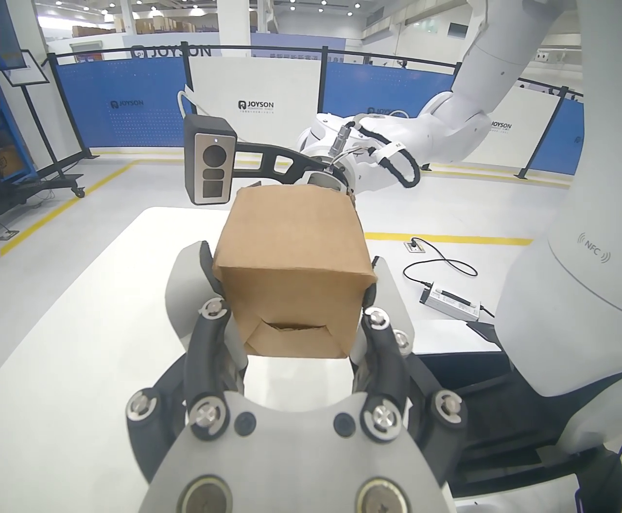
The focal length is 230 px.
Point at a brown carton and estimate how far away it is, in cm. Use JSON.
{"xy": [292, 266], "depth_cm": 9.7}
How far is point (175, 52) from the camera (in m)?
2.297
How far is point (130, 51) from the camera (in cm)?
225.0
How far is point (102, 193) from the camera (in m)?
2.095
